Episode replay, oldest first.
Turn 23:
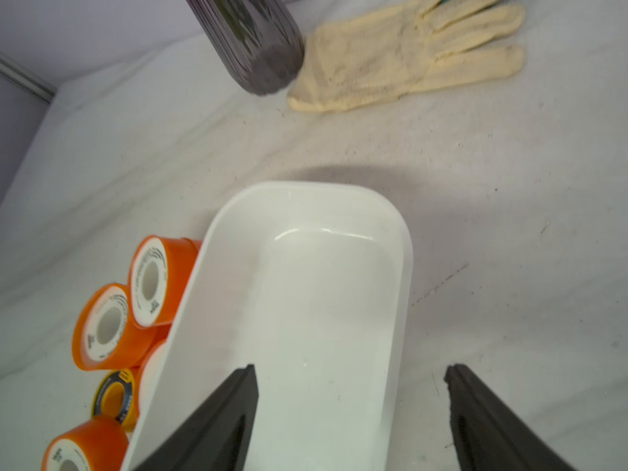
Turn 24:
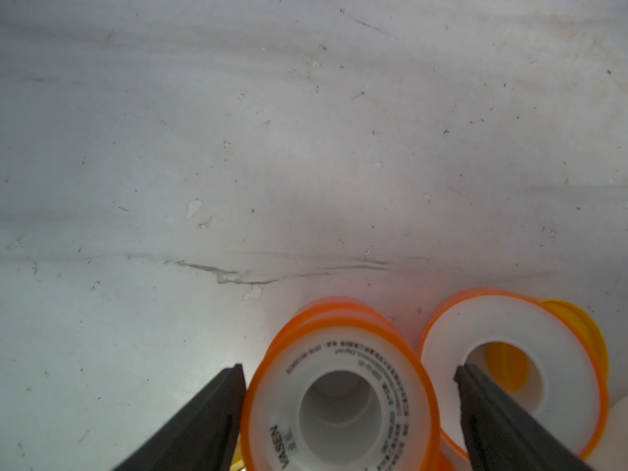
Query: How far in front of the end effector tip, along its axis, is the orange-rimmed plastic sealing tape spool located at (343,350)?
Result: About 7 millimeters
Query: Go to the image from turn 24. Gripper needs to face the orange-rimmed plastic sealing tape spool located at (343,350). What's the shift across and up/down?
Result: Left by 2 millimeters, up by 6 millimeters
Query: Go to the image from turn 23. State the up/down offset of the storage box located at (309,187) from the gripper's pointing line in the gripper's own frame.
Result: Up by 28 millimeters
